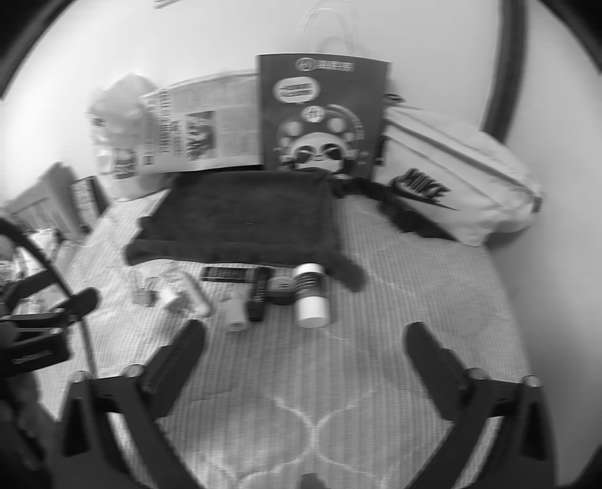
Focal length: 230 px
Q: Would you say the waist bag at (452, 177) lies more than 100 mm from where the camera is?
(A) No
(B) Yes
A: B
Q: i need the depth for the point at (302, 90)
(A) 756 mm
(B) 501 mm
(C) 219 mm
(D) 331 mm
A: D
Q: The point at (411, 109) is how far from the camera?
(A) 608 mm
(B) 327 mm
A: B
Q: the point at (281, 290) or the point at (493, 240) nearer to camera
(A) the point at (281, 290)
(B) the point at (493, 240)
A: A
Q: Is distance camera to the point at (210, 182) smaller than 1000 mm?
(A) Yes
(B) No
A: A
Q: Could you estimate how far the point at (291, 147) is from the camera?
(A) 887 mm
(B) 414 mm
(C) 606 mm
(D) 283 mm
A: B
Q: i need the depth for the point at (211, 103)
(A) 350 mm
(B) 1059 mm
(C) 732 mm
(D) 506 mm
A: A
